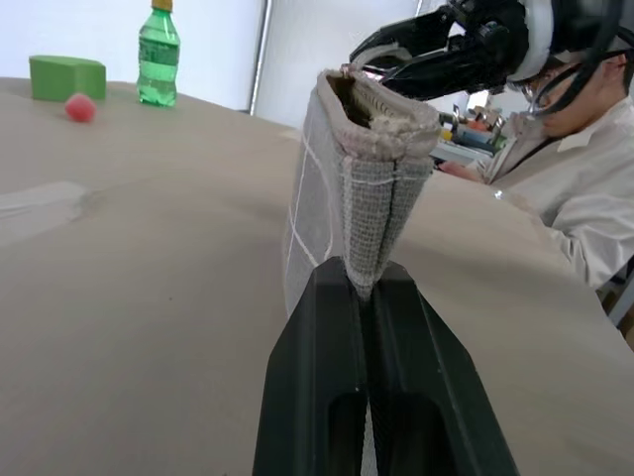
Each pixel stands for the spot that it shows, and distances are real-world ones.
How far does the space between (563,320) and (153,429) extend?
0.271 metres

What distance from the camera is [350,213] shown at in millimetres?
69

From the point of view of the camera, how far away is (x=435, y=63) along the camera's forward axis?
24.1cm

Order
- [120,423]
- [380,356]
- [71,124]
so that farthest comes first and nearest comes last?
[71,124], [120,423], [380,356]

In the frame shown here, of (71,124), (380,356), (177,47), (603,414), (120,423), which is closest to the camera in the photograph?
(380,356)

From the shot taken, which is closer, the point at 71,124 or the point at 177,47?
the point at 71,124

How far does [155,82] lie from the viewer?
0.631 m

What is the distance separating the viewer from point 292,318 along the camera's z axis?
0.071m

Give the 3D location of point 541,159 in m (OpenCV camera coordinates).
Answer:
(0.511, -0.185, 0.891)

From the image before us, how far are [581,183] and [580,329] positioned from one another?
674mm

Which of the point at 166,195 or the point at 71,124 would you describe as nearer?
the point at 166,195

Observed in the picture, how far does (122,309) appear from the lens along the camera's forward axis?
0.185 metres

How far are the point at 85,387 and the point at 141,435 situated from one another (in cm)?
3.1

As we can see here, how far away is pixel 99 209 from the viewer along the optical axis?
0.273m

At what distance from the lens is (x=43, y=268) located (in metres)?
0.201

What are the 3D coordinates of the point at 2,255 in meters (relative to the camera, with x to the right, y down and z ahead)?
(-0.167, 0.008, 0.204)

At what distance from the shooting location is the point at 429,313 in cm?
7.0

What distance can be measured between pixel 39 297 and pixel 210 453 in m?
0.117

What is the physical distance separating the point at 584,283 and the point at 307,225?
1.066ft

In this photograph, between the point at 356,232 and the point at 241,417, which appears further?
the point at 241,417

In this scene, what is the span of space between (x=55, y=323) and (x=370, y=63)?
239 mm

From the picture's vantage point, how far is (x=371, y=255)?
7.1cm

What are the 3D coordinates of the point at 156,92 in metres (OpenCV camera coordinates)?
(-0.267, -0.242, 0.640)
